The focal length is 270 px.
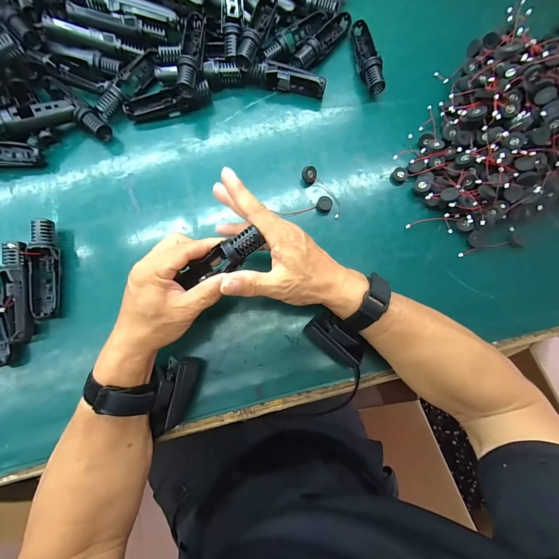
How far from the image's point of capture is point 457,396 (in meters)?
0.27

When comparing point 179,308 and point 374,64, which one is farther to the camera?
point 374,64

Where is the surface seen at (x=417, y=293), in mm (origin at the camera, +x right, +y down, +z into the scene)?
(181, 19, 358)

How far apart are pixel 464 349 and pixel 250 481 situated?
1.197 ft

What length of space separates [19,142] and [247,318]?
1.332ft

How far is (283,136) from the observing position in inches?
15.61

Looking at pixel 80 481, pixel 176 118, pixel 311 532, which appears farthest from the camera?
pixel 176 118

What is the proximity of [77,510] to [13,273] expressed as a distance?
0.26 metres

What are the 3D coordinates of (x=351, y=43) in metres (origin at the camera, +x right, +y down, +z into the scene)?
(0.112, -0.368, 0.425)

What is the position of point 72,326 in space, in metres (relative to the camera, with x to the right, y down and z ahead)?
(-0.260, 0.059, 0.343)

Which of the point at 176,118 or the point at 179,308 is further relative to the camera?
the point at 176,118

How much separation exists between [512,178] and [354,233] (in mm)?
206

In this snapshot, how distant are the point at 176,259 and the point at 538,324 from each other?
1.449 feet

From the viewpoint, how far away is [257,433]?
0.50 m

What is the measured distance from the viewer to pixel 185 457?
47.8 centimetres

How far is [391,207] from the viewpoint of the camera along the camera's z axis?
0.38 metres

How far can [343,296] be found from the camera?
274mm

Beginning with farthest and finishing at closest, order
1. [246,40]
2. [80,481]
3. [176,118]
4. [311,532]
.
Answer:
[176,118], [246,40], [311,532], [80,481]

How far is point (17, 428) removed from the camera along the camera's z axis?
31.2cm

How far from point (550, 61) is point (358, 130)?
0.782 ft

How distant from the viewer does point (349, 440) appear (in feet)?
1.53

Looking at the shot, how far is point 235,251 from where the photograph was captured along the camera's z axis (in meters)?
0.27

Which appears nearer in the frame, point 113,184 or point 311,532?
point 311,532
